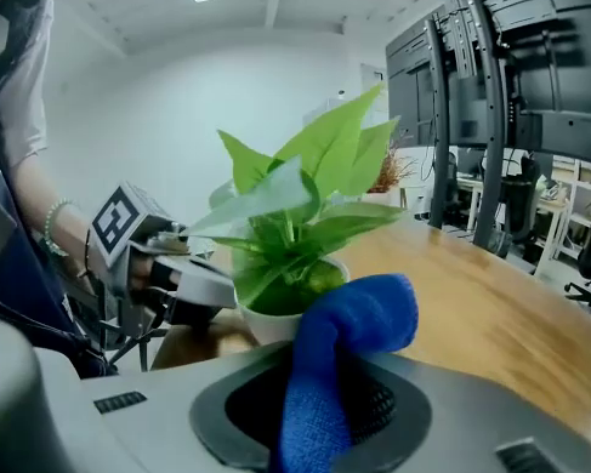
Prompt: Work out how far the blue cloth at (327, 408) is from the camera's viewpoint.
Response: 0.057 meters

Prompt: Between the point at (404, 352) and the point at (226, 372), what's closest to the camera?
Response: the point at (226, 372)

Prompt: In three-dimensional space, how far apart are the blue cloth at (327, 408) and the point at (479, 318)?
Response: 0.225 meters

